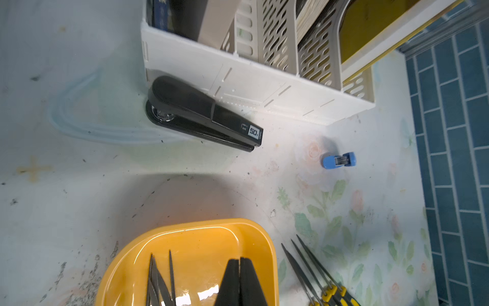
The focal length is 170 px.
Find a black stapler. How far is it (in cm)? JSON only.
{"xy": [182, 110], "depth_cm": 17.7}
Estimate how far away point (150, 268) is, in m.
0.196
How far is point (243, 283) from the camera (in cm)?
7.2
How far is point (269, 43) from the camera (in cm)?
26.6
